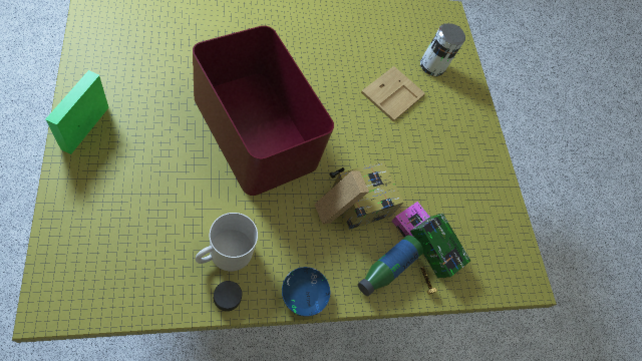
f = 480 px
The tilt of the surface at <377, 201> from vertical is 90 degrees.
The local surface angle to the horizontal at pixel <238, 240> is 0 degrees.
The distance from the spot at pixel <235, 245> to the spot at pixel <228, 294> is 97 mm.
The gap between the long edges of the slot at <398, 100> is 46 mm.
